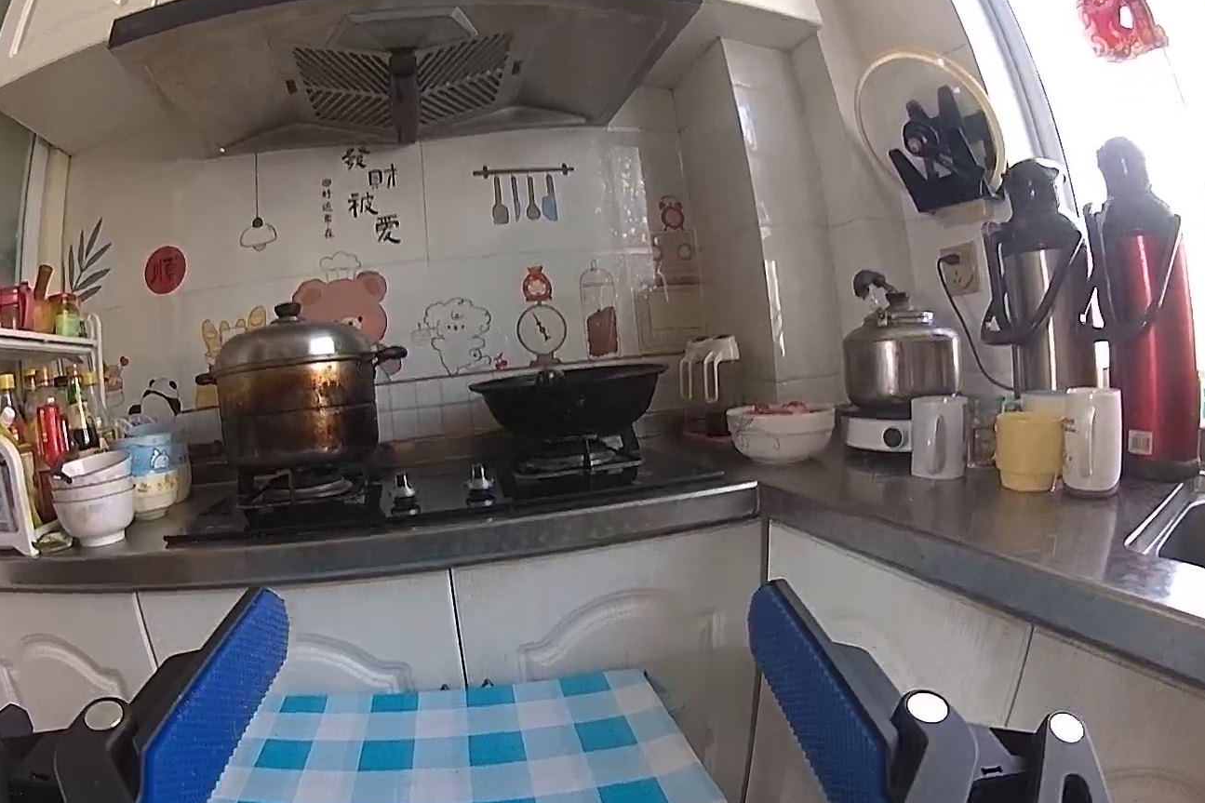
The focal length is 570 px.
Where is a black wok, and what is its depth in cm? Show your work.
Pixel: (557, 403)
Edges: (489, 408), (651, 397)
Apparent span = √((651 - 489)² + (408 - 397)²) = 162 px
Physical span ≈ 25.0 cm
Depth = focal length × physical span / apparent span = 570 × 25.0 / 162 = 88.0 cm
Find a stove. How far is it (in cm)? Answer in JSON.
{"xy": [310, 495], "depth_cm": 77.3}
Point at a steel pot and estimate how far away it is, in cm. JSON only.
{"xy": [294, 381], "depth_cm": 74.8}
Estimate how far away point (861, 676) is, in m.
0.078
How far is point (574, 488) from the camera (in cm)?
73.4
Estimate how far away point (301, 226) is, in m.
1.070
